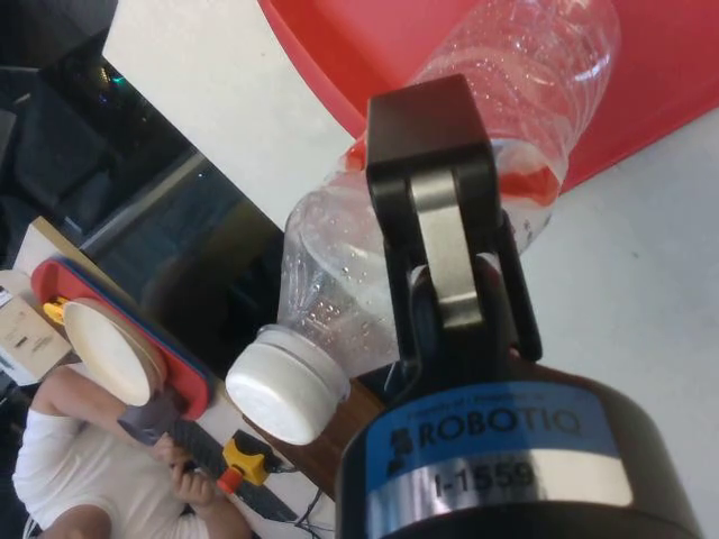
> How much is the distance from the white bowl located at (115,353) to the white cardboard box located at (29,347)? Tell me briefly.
Looks like 183 mm.
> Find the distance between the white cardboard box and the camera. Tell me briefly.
About 1291 mm.
